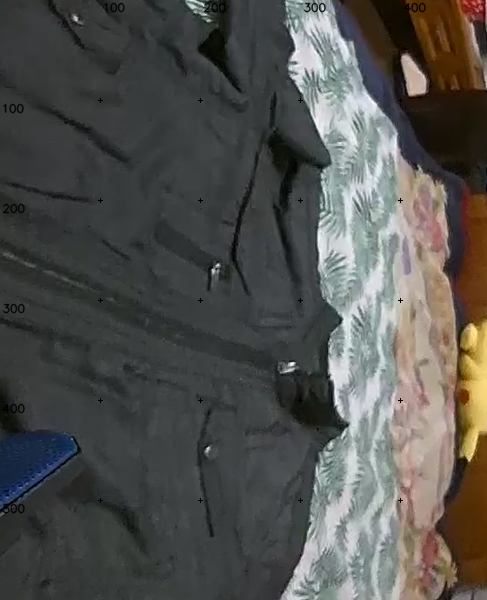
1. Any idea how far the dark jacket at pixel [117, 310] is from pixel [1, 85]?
about 153 millimetres
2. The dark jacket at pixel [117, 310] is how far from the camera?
about 324 millimetres
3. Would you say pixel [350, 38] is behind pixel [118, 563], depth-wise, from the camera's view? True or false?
true
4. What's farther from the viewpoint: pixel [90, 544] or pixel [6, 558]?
pixel [90, 544]
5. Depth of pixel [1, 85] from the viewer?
about 222 millimetres
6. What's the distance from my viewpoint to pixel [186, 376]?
about 403 millimetres
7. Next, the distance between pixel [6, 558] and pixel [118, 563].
about 93 millimetres
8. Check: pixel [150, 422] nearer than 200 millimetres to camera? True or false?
false
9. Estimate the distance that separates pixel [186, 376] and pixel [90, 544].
about 159 millimetres
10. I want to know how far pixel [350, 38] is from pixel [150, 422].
about 873 millimetres
